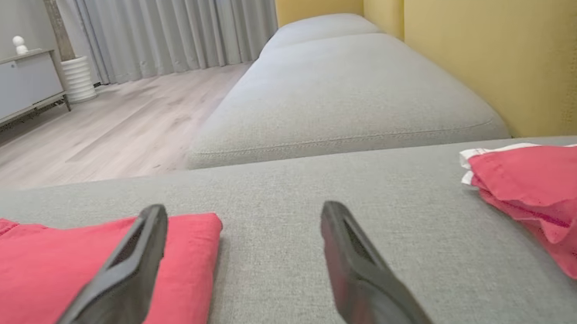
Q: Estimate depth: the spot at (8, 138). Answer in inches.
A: 92.1 in
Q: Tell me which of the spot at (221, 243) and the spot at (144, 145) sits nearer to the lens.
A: The spot at (221, 243)
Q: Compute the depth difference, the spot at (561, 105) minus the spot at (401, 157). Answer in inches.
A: 5.4 in
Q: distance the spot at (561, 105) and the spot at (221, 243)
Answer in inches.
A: 20.9 in
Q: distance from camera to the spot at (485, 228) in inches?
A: 11.6 in
